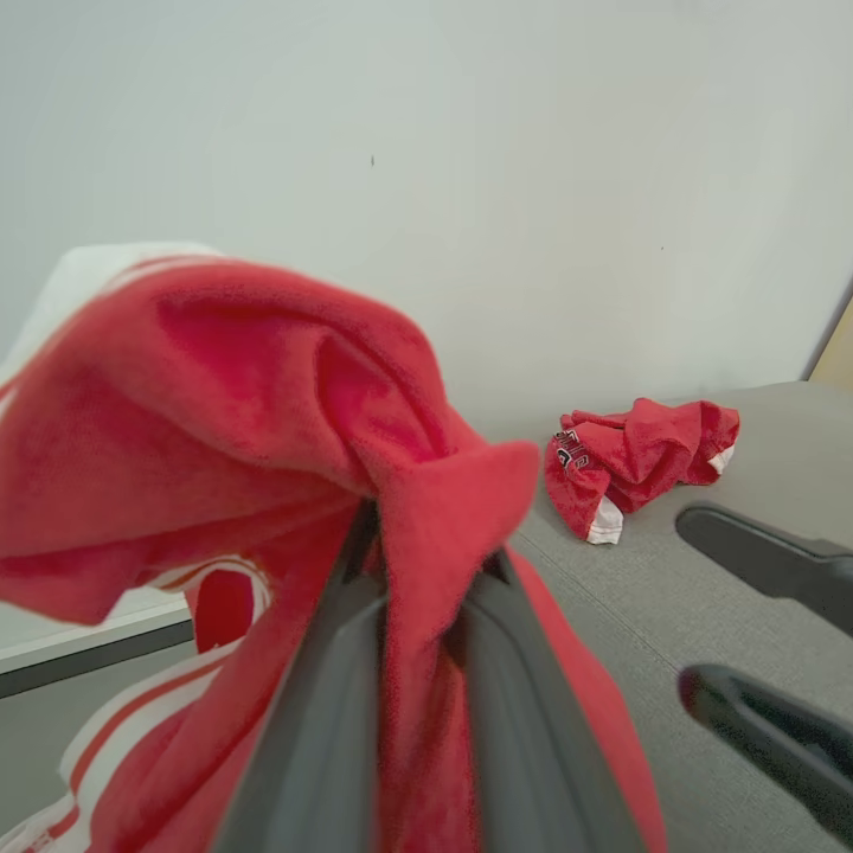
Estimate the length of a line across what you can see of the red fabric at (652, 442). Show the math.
True size ≈ 18.5 cm
Opposite edges: (548, 489), (729, 408)
Size in the image = √((729 − 548)² + (489 − 408)²) = 198 px
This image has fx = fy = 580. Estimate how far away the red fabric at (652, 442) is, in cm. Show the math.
Depth = focal length × true size ÷ size in the image = 580 × 18.5 ÷ 198 = 54.2 cm
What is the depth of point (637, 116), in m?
0.759
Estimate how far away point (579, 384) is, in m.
0.988
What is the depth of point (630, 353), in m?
1.026
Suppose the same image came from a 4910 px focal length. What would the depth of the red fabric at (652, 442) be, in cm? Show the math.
Depth = focal length × true size ÷ size in the image = 4910 × 18.5 ÷ 198 = 458.8 cm
